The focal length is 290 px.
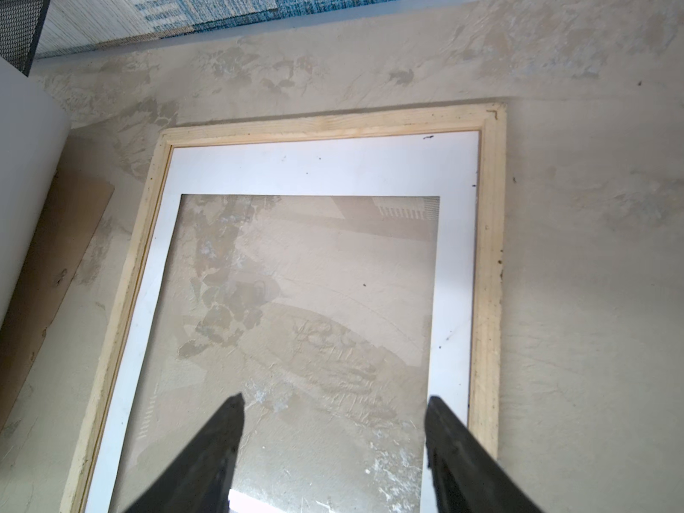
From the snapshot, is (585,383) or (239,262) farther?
(239,262)

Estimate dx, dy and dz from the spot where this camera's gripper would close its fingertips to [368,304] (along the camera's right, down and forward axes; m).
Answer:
(0.024, -0.014, 0.134)

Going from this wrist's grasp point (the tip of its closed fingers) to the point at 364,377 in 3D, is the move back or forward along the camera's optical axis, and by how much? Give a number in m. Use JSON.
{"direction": "forward", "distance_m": 0.124}

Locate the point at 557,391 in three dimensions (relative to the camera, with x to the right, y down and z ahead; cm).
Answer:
(13.5, 8.0, 18.6)

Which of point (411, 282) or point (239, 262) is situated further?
point (239, 262)

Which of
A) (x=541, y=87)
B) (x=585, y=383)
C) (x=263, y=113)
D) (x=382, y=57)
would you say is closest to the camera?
(x=585, y=383)

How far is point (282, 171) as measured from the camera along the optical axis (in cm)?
27.3

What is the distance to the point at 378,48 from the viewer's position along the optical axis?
277 millimetres

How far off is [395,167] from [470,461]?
0.695 feet

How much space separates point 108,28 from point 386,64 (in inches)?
16.83

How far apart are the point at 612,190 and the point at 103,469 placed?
18.46 inches

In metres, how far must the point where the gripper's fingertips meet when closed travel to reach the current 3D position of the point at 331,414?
0.14

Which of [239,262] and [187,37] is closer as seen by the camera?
[239,262]

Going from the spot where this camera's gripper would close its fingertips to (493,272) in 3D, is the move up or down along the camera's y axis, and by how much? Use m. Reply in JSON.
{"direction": "up", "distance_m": 0.040}

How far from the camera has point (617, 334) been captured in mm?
184

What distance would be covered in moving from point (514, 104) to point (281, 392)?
0.28 meters

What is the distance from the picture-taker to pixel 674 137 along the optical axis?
0.648ft

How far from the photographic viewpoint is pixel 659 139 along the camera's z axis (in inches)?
7.85

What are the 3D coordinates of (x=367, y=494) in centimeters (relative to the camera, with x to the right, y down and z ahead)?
(1.8, 15.5, 20.2)

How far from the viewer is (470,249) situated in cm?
21.7

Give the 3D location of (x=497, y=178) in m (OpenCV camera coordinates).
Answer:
(0.110, -0.051, 0.206)

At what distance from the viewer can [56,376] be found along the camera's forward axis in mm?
301

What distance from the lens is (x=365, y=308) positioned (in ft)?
0.75

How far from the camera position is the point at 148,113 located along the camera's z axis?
350mm

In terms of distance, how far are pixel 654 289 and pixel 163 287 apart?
388 millimetres

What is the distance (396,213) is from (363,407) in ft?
0.47

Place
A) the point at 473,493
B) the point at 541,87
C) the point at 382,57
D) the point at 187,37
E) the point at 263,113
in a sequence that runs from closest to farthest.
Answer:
the point at 473,493 → the point at 541,87 → the point at 382,57 → the point at 263,113 → the point at 187,37
